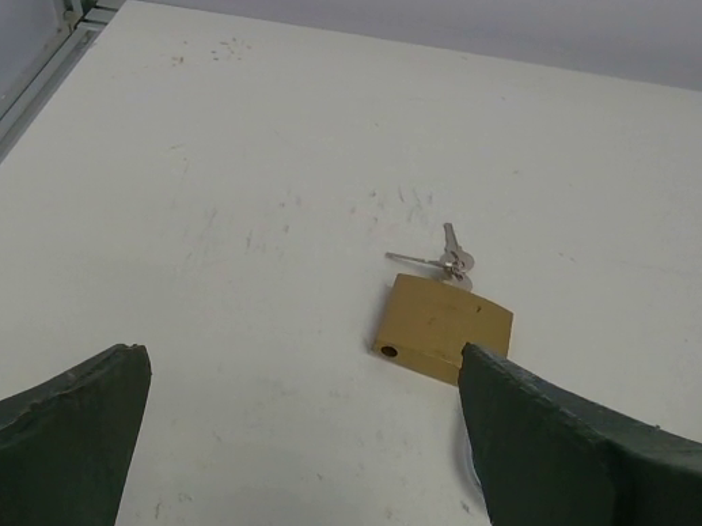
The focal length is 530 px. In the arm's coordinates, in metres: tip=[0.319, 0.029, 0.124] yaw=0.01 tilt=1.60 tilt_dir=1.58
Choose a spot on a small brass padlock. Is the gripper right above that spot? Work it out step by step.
Small brass padlock: pixel (431, 318)
Spot straight below the gripper: (274, 497)
Gap right in the picture ~ 0.076 m
Gap up in the picture ~ 0.089 m
Picture right, in the arm's axes = (cos(yaw), sin(yaw)) = (cos(0.01), sin(0.01)) = (1.000, 0.010)
Picture up, in the arm's axes = (-sin(yaw), cos(yaw)) = (-0.010, 1.000)
Move = gap right * picture right + gap up * picture up = 0.076 * (1.000, 0.010) + 0.089 * (-0.010, 1.000) = (0.075, 0.090) m
Goal = tip + move = (0.319, 0.029) + (0.075, 0.090) = (0.394, 0.119) m
Length of the move = sqrt(0.075**2 + 0.090**2) = 0.117 m
Lined up (within 0.02 m)? 0.117 >= 0.02, so no
